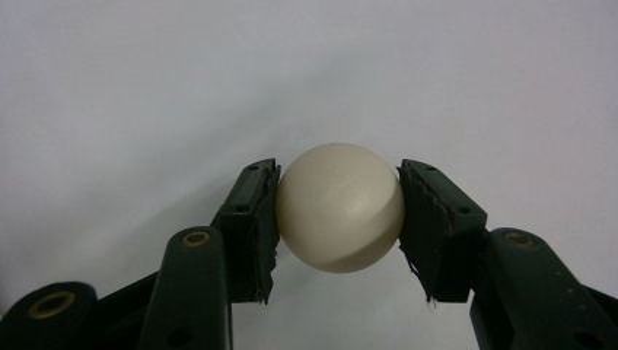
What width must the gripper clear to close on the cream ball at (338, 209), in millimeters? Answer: I'd estimate 34 mm.
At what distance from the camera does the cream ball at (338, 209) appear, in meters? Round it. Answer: Its depth is about 0.08 m.
